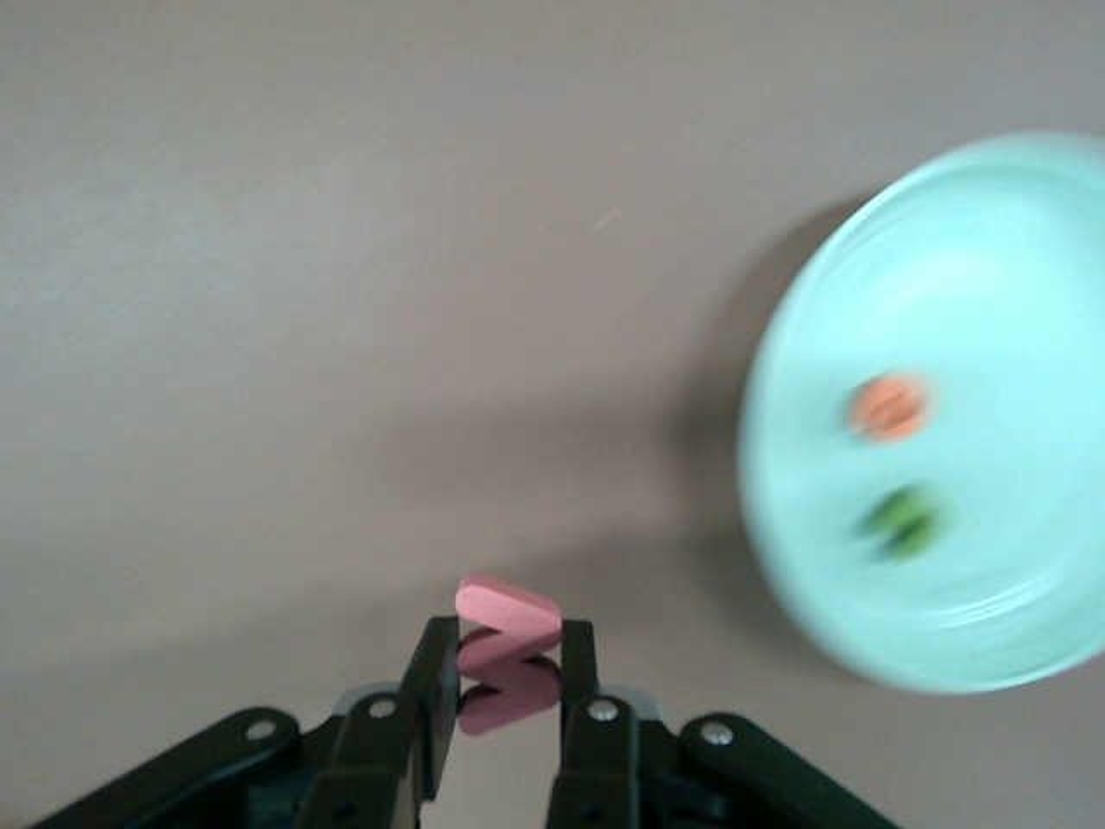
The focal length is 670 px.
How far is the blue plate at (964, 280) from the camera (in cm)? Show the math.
Physical size ~ 19.2 cm
Opposite edges: (921, 166), (921, 689)
Size in pixels = 689 - 166 = 523 px
Distance from the camera = focal length * physical size / size in pixels = 670 * 19.2 / 523 = 24.6 cm
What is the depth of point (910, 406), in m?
0.25
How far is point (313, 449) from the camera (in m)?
0.23
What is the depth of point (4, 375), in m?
0.22
